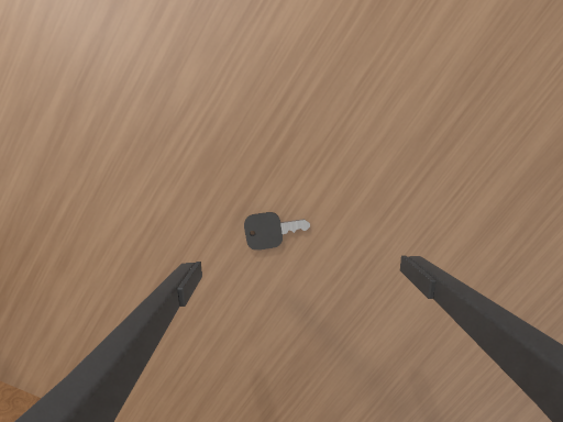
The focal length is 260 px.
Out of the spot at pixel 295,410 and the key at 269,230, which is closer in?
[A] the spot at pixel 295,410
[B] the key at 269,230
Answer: B
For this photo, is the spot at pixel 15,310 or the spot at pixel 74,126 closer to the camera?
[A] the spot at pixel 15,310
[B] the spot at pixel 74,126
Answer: B
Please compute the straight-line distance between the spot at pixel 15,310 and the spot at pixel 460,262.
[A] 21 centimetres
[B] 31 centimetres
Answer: B
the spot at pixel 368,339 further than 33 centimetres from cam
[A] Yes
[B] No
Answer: B
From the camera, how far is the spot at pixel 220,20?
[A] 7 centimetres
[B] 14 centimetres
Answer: B
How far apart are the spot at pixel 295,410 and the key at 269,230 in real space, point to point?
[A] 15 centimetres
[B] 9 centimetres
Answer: A
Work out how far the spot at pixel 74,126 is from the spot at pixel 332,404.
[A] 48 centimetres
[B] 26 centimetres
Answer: B
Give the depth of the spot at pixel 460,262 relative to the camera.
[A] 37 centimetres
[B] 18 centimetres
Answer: B
